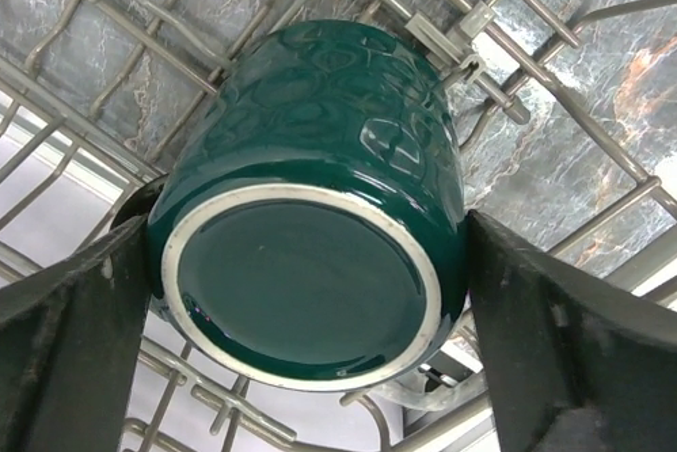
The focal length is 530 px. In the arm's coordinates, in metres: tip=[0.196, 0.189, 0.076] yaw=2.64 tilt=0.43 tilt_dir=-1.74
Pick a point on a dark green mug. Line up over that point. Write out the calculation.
Dark green mug: at (305, 234)
Where the gripper would land: (312, 224)
Error right in the picture ≈ 0.003 m
Error up in the picture ≈ 0.019 m
Picture right, in the arm's axes = (cos(yaw), sin(yaw)) = (cos(2.64), sin(2.64)) = (-0.877, 0.481)
Picture up, in the arm's axes = (-sin(yaw), cos(yaw)) = (-0.481, -0.877)
Move = error right · picture right + error up · picture up = 0.003 · (-0.877, 0.481) + 0.019 · (-0.481, -0.877) = (-0.012, -0.015) m
Target = tip + move = (0.196, 0.189) + (-0.012, -0.015) = (0.184, 0.174) m
Distance to move = √((-0.012)² + (-0.015)²) = 0.019 m
Lined up to begin with (within 0.02 m)? 0.019 < 0.02, so yes
